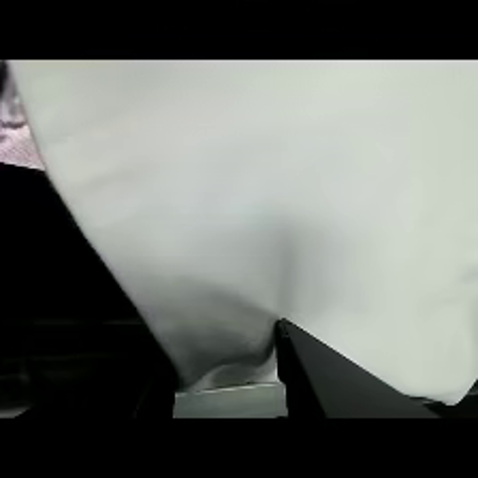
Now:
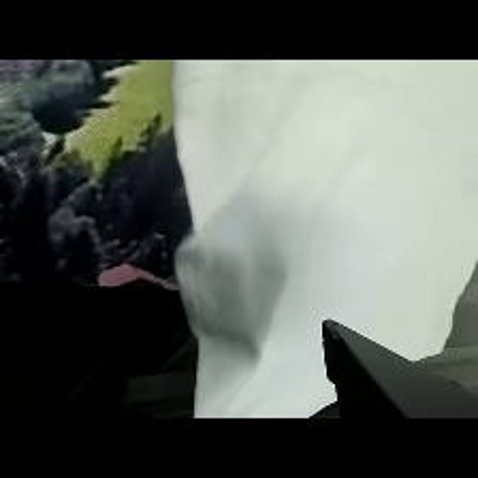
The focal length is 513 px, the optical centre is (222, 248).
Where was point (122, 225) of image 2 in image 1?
moved
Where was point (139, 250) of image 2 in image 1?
moved
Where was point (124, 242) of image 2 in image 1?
moved
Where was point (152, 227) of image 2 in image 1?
moved
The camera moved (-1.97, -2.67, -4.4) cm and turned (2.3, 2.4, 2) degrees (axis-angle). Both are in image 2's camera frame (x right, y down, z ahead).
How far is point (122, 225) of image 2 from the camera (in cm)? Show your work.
In image 1: it moved, so can't triangulate
Depth by eye ≈ 17.5 cm
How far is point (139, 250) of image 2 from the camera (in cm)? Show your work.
In image 1: it moved, so can't triangulate
Depth by eye ≈ 18.4 cm
